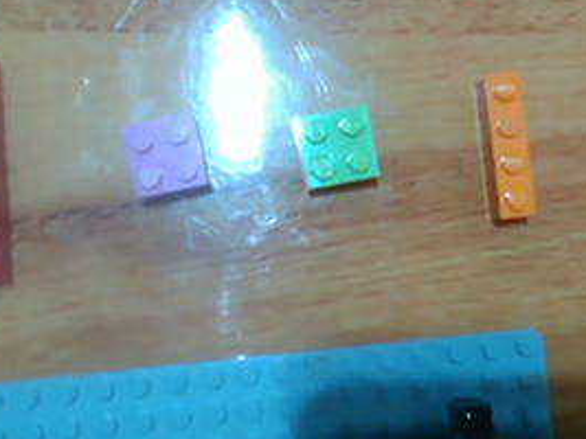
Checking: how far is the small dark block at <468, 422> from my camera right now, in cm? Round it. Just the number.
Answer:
22
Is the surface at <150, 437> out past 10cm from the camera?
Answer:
yes
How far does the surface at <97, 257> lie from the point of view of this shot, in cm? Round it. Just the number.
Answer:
22
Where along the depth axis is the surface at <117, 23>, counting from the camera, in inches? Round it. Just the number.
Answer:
9
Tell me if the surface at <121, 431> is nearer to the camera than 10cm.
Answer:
no
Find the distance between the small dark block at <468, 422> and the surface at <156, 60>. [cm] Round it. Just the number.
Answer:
11
